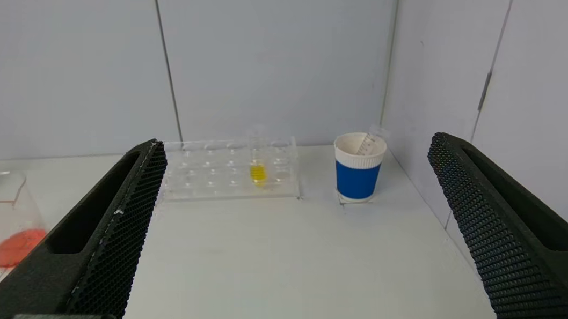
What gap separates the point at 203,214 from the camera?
529mm

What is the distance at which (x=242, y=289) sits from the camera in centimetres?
41.1

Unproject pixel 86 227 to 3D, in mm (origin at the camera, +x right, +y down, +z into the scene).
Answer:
(-50, 17, 87)

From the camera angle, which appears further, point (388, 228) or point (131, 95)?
point (131, 95)

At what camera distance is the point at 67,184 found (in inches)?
23.72

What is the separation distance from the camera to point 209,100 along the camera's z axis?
655 millimetres

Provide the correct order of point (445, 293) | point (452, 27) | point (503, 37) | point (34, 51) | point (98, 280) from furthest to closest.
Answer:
1. point (34, 51)
2. point (452, 27)
3. point (445, 293)
4. point (503, 37)
5. point (98, 280)

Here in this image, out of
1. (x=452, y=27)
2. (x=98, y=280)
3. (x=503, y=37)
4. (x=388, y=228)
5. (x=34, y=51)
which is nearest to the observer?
(x=98, y=280)

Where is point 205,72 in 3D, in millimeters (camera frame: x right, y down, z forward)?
(-143, -157, 627)

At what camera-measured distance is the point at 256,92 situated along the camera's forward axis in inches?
25.76

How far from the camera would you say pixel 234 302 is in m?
0.395

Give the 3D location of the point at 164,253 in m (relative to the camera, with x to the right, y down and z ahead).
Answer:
(-0.161, 0.126, 0.461)

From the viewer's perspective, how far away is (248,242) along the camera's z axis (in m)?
0.476

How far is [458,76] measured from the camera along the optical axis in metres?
0.443

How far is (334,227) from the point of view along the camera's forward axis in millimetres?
502

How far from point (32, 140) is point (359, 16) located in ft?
2.175

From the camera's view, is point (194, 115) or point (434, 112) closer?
point (434, 112)

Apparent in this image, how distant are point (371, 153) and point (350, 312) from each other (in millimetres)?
230

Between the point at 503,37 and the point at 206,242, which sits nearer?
the point at 503,37

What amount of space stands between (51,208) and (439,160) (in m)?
0.605

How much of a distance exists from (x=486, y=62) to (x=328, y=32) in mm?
286

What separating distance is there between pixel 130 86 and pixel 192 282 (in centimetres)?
39.2

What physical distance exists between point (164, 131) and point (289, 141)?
0.817 feet
